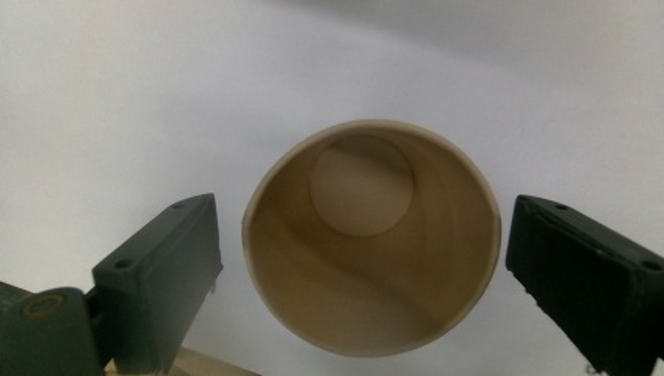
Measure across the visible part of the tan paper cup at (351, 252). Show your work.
Actual span ≈ 7.2 cm
Opposite edges: (268, 308), (476, 169)
Span in pixels = √((476 - 268)² + (308 - 169)²) = 250 px
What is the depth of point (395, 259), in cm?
15.3
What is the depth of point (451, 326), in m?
0.103
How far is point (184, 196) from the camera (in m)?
0.185
